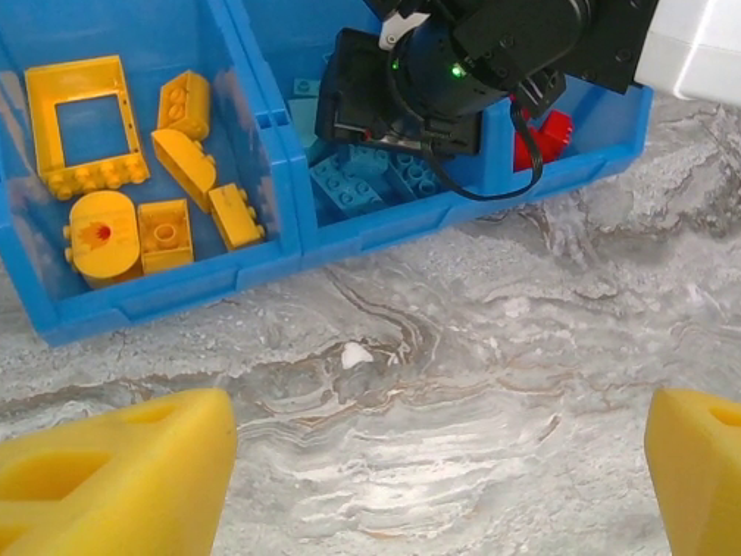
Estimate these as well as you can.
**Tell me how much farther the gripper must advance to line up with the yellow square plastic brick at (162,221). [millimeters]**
284mm

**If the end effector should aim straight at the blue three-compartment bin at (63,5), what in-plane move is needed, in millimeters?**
263mm to the left and 25mm up

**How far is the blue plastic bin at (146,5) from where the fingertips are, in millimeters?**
432mm

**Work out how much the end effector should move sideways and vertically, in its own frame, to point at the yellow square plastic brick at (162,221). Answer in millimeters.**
192mm to the left and 111mm down

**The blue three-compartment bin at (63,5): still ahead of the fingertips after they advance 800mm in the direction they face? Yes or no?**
no

